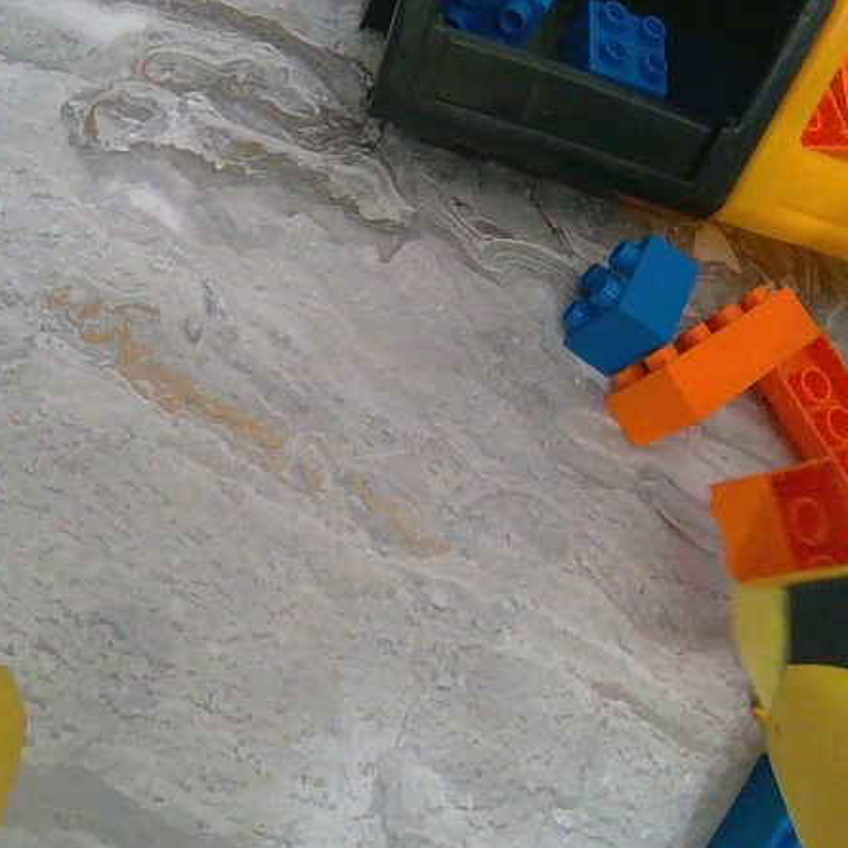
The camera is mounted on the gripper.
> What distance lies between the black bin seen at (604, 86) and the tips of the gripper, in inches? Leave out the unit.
7.7
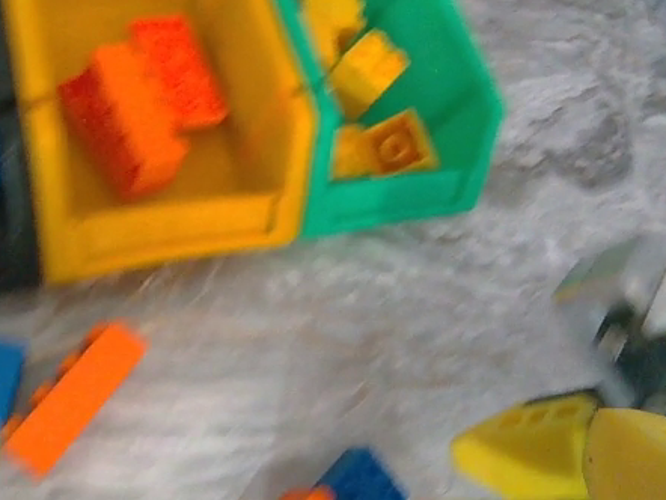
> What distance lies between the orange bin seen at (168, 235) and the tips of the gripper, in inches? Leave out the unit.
7.2
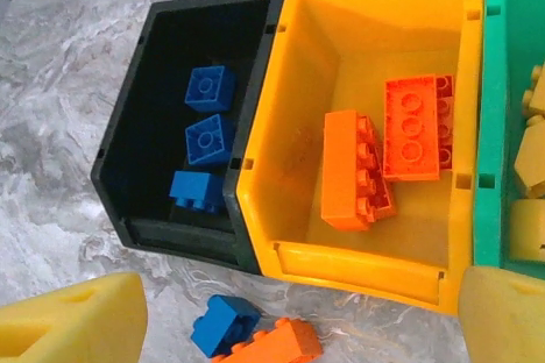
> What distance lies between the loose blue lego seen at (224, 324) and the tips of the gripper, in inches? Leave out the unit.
8.1
